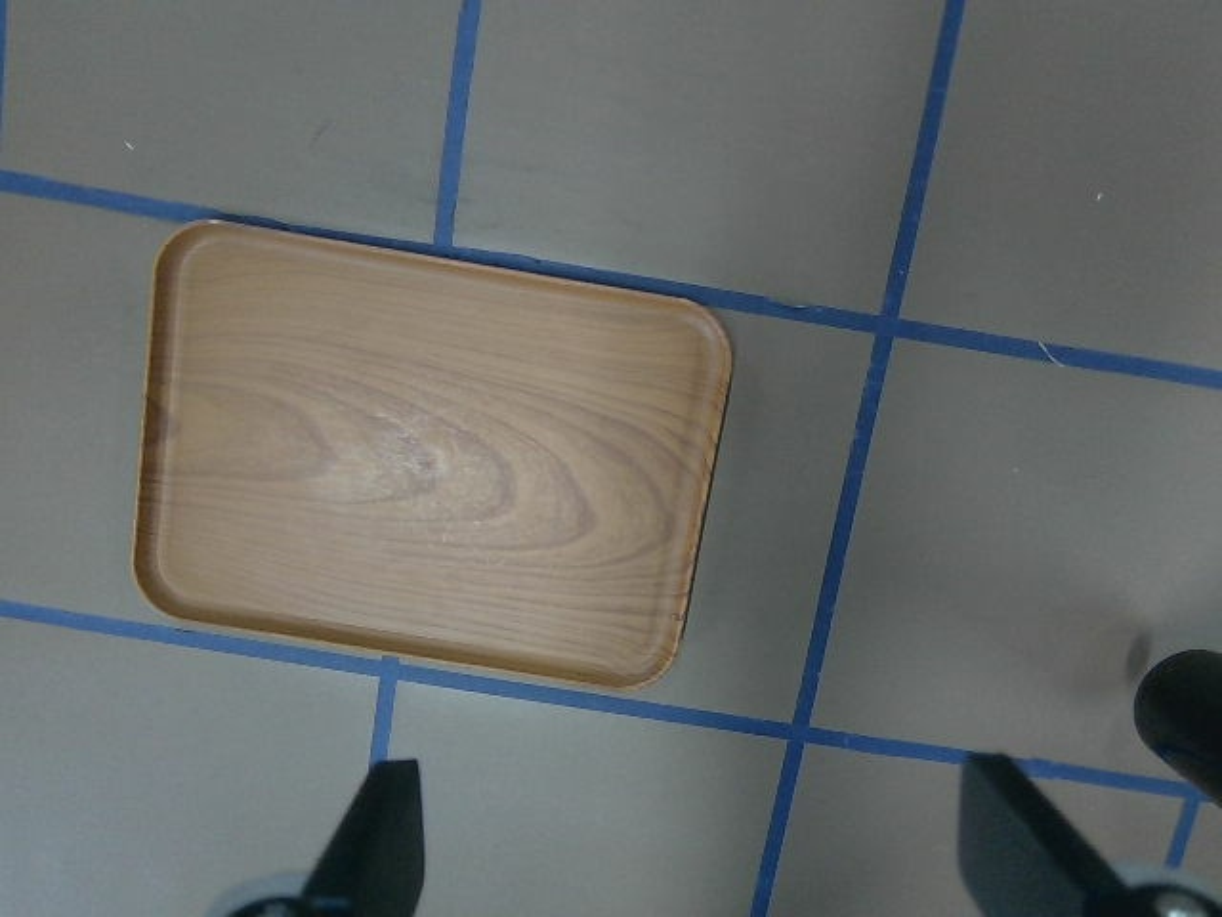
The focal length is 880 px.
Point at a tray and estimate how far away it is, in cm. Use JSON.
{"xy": [413, 453], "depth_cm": 49.1}
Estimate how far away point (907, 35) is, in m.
0.452
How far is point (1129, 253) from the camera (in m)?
0.471
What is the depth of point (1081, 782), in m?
0.526
